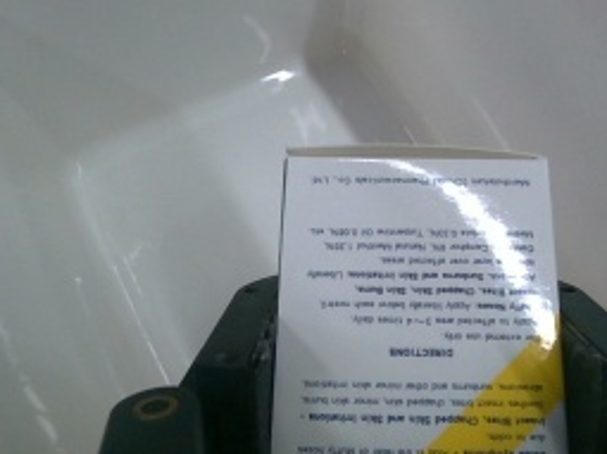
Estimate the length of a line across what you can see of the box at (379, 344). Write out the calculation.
Physical size ≈ 4.5 cm
Opposite edges: (279, 342), (558, 350)
Size in the image = sqrt((558 - 279)^2 + (350 - 342)^2) = 279 px
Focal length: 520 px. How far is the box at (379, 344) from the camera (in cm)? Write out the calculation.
Distance = focal length * physical size / size in the image = 520 * 4.5 / 279 = 8.4 cm
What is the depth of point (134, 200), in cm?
23.4
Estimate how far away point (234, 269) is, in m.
0.23
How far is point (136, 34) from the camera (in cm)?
19.9
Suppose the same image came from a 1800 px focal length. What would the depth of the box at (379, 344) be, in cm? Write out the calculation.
Distance = focal length * physical size / size in the image = 1800 * 4.5 / 279 = 29.0 cm
